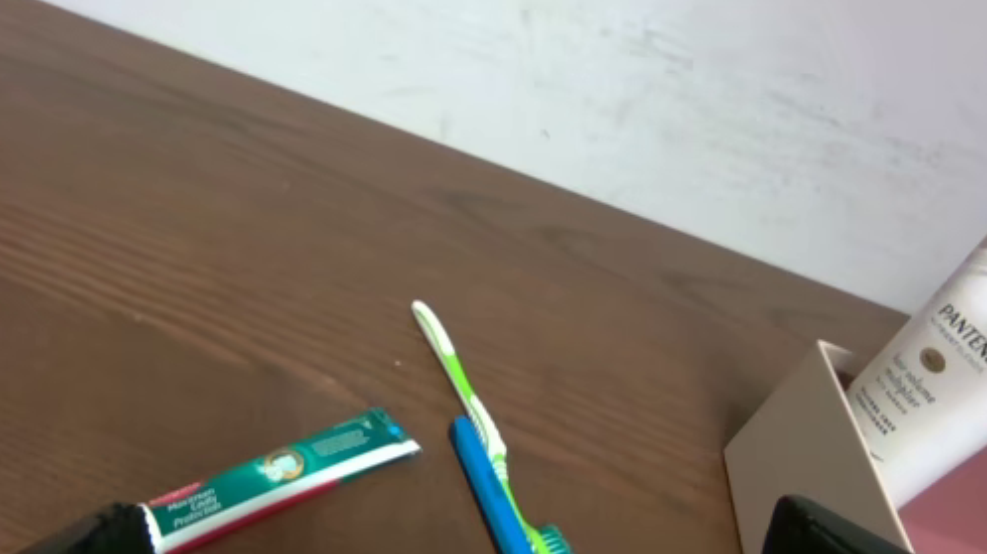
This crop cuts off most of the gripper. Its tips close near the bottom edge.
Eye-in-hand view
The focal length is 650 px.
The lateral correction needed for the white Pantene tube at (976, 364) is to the right.
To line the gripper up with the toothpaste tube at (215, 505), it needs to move 8.4 cm left.
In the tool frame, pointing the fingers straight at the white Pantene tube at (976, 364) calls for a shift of 20.7 cm right and 5.8 cm down.
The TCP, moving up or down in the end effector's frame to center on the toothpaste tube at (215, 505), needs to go 9.7 cm down.
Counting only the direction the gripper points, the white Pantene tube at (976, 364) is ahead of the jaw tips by 14.3 cm.
